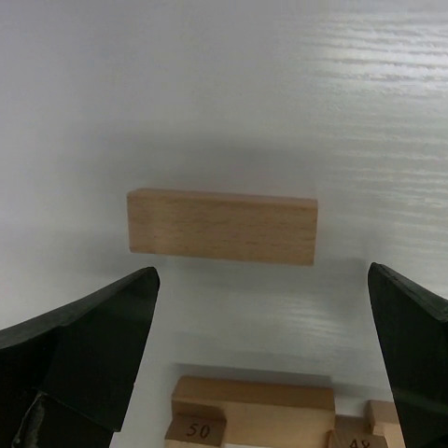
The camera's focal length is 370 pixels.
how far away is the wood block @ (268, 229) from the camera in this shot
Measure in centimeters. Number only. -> 14.3
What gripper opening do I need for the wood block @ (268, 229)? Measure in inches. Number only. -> 1.0
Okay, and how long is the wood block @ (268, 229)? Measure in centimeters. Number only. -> 7.4
